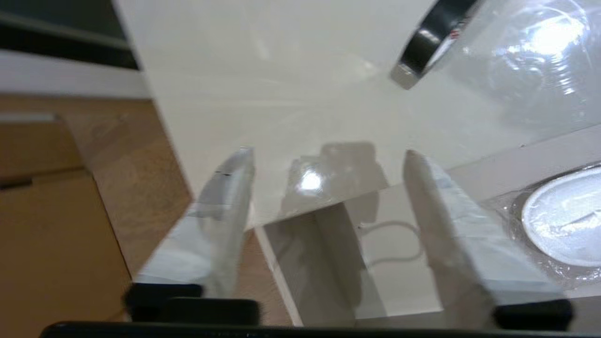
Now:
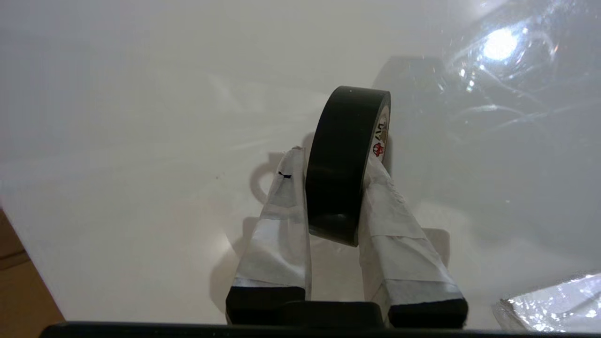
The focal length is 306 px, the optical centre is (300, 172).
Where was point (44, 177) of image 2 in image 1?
[189, 51]
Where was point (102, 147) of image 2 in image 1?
[242, 30]
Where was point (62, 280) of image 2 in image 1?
[188, 132]
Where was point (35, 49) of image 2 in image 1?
out of view
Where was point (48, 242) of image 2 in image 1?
[182, 103]
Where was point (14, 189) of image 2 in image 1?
[162, 60]
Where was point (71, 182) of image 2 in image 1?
[211, 56]
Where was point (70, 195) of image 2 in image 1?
[208, 66]
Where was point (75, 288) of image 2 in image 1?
[197, 139]
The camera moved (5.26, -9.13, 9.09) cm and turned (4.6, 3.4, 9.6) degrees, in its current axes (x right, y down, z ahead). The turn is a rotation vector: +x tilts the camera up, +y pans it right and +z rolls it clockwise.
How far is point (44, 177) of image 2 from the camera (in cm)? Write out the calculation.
Same point in image 1: (189, 51)
Lens distortion: small
Corrected for the turn = (189, 51) rotated by (-4.6, -3.4, -9.6) degrees = (154, 97)
Disparity in x = 154 - 44 = 110 px
Pixels from centre = 154 - 300 = -146 px
Depth = (focal length · move right - pixels from centre · move ahead) / disparity = (306 · 5.26 - (-146) · 9.09) / 110 = (1609.56 - (-1327.14)) / 110 = 2936.7 / 110 = 26.7 cm
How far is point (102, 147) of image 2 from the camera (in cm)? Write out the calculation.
Same point in image 1: (242, 30)
Lens distortion: small
Corrected for the turn = (242, 30) rotated by (-4.6, -3.4, -9.6) degrees = (205, 70)
Disparity in x = 205 - 102 = 103 px
Pixels from centre = 205 - 300 = -95 px
Depth = (focal length · move right - pixels from centre · move ahead) / disparity = (306 · 5.26 - (-95) · 9.09) / 103 = (1609.56 - (-863.55)) / 103 = 2473.11 / 103 = 24.0 cm
